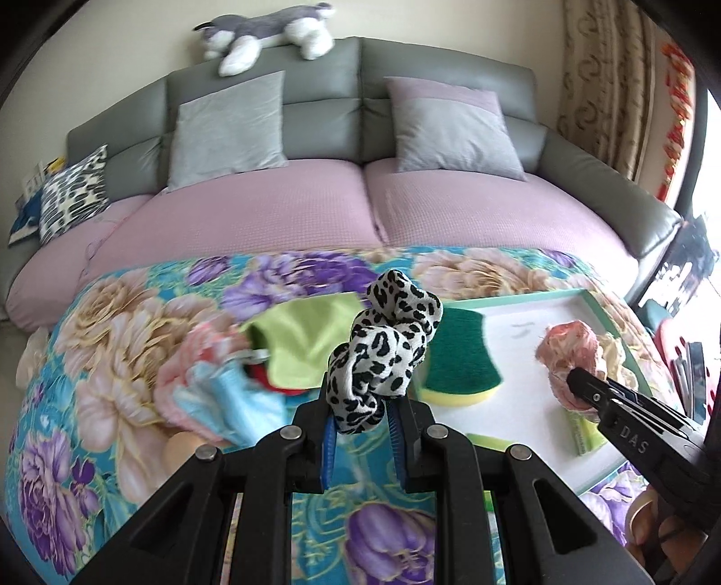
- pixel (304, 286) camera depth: 0.348m
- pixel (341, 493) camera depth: 0.186m
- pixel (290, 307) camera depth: 0.295m
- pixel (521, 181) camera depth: 0.666m
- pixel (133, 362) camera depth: 0.254m
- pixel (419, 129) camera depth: 0.642m
